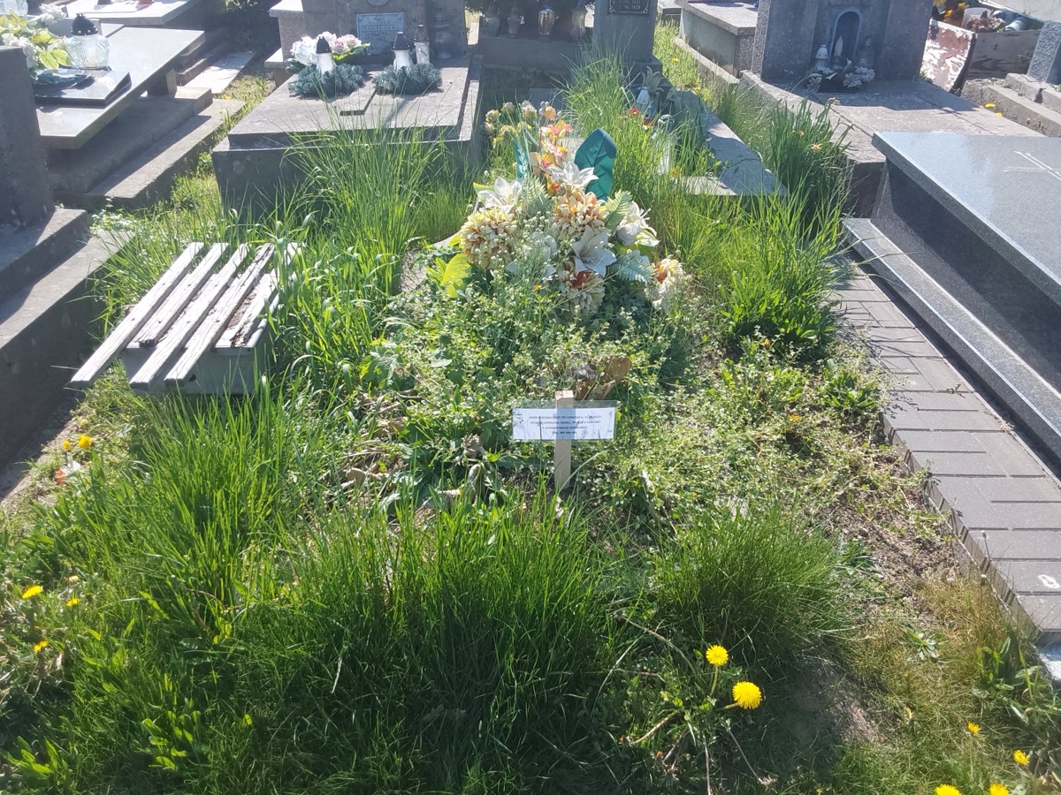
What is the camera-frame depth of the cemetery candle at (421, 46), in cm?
479.0
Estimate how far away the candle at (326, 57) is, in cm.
445.4
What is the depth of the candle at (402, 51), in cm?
445.2
